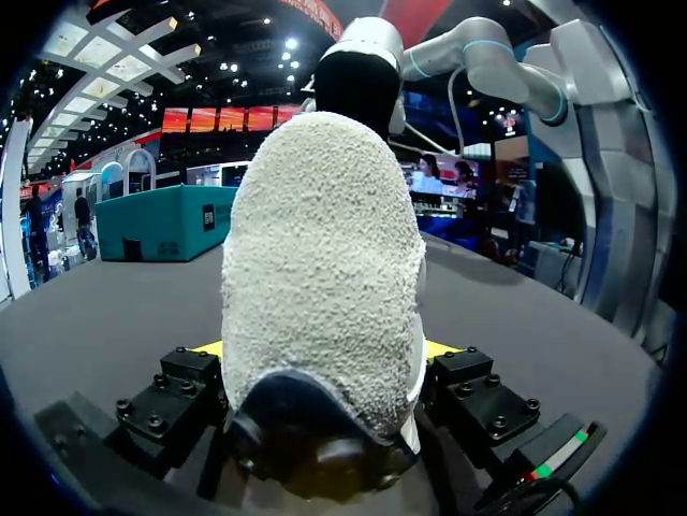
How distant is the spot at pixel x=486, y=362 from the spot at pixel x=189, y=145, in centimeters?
587.5

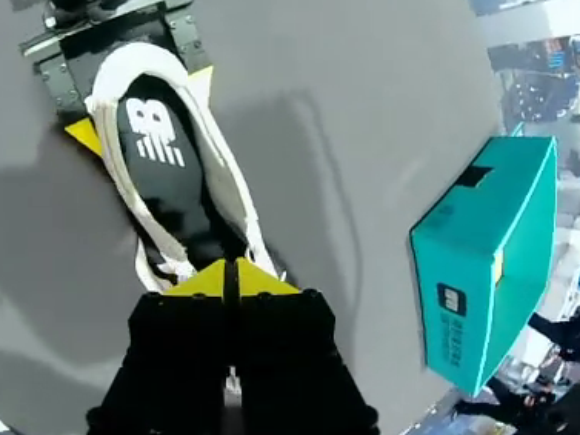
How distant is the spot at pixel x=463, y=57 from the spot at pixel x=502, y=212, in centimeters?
27.3

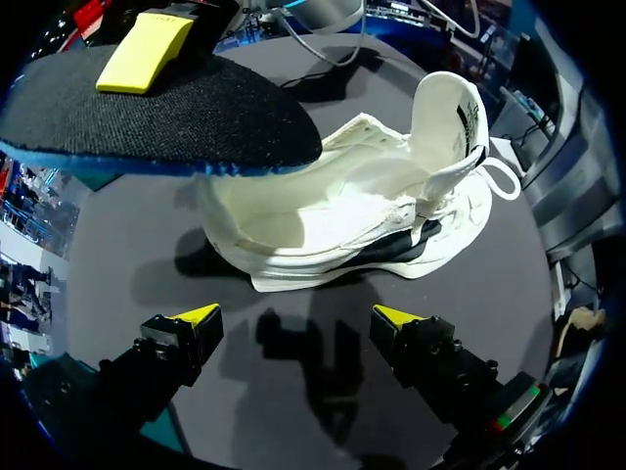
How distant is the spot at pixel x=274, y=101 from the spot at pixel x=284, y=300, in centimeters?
16.8

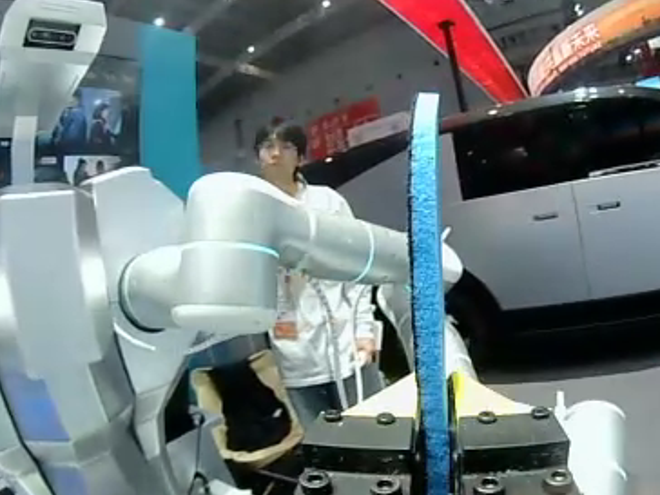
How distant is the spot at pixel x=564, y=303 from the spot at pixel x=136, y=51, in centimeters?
336.5

